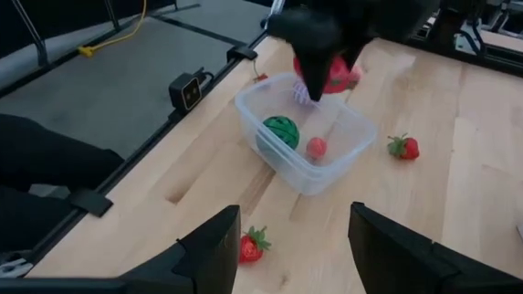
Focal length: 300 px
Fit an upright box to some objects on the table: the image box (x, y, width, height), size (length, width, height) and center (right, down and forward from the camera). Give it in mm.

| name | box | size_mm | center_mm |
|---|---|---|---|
| red strawberry | [388, 134, 32, 26] | [47, 26, 24] | [215, 2, 447] |

